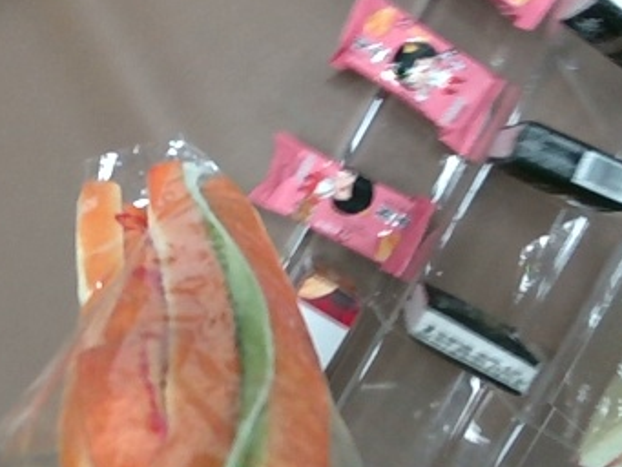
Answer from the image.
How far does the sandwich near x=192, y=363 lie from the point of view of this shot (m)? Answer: About 0.115 meters.
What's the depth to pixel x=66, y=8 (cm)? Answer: About 55.2 centimeters.
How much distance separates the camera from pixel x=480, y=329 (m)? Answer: About 0.421 meters.
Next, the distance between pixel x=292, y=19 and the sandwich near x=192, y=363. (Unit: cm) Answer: About 47.4 centimeters.
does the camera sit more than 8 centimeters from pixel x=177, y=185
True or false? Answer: True.
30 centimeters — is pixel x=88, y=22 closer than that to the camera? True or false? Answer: False.
